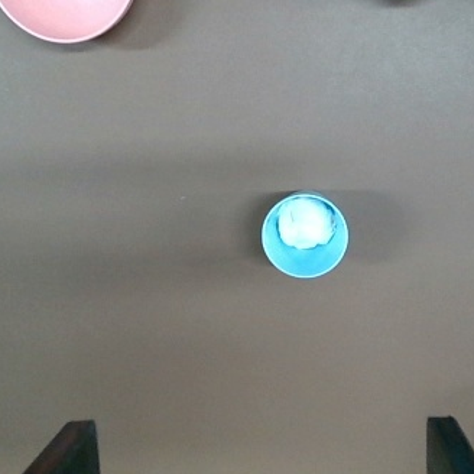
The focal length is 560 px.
(1) How far ahead of your fingertips is the cup at (305, 236), counting only the way the gripper faces (millimeters)? A rough figure will do.
Solution: approximately 394 millimetres
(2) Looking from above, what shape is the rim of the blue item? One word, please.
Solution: Circle
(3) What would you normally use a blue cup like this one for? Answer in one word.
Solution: Drinking
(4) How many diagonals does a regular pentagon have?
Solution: A regular pentagon has five diagonals.
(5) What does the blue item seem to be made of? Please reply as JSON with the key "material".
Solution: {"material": "plastic"}
